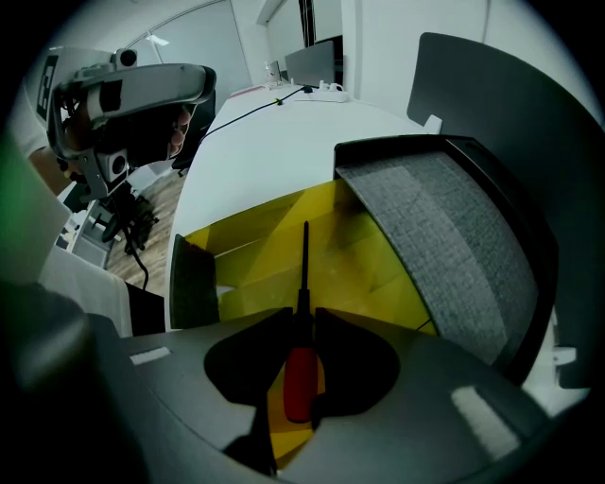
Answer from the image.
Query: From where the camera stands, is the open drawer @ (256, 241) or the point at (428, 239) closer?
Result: point at (428, 239)
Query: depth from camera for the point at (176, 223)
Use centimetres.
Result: 19.1
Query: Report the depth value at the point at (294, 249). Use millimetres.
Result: 142
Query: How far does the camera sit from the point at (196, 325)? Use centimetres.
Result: 8.8
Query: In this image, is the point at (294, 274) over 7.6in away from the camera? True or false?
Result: false
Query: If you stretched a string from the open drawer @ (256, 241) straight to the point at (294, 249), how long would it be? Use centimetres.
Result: 4.3
